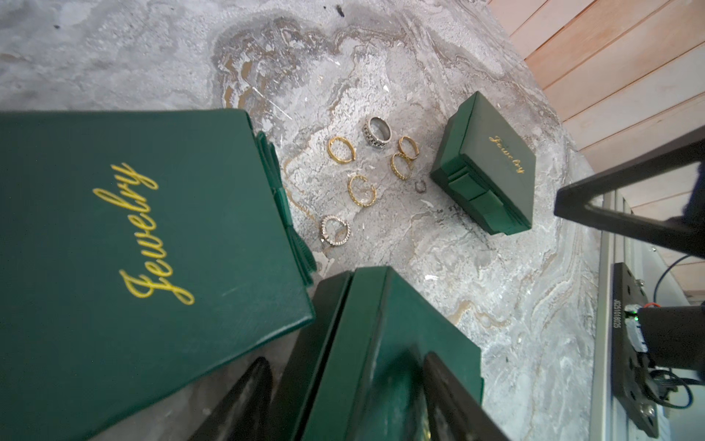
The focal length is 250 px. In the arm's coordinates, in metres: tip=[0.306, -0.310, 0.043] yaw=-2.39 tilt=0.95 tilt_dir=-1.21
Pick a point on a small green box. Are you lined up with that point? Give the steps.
Small green box: pixel (483, 170)
Where the gripper would land if it went straight down: (346, 365)
Gap right in the image ≈ 0.107 m
Gap up in the image ≈ 0.110 m
Image right, in the arm's axes = (cos(yaw), sin(yaw)) = (cos(-2.39), sin(-2.39)) = (-0.731, -0.683)
Image up, in the arm's axes = (-sin(yaw), cos(yaw)) = (0.683, -0.731)
Move = gap right × image right + gap up × image up = 0.107 × (-0.731, -0.683) + 0.110 × (0.683, -0.731) = (-0.003, -0.153) m
Target = tip + move = (0.306, -0.310) + (-0.003, -0.153) = (0.303, -0.463) m
Length of the move = √((-0.003)² + (-0.153)²) = 0.153 m
Lined up (within 0.02 m)? 0.153 ≥ 0.02, so no
